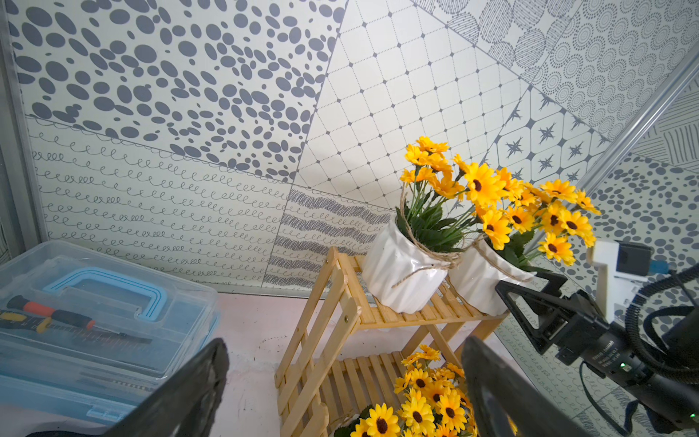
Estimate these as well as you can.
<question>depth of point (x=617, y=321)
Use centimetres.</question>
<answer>Approximately 27.7 cm.</answer>
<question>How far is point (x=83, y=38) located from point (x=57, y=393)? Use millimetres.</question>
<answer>Approximately 405 mm.</answer>
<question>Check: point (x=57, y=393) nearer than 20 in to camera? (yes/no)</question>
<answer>Yes.</answer>
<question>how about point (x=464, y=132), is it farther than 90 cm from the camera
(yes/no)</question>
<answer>No.</answer>
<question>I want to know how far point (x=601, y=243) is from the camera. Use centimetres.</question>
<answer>Approximately 28.2 cm.</answer>
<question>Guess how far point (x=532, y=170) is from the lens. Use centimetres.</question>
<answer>Approximately 64.2 cm.</answer>
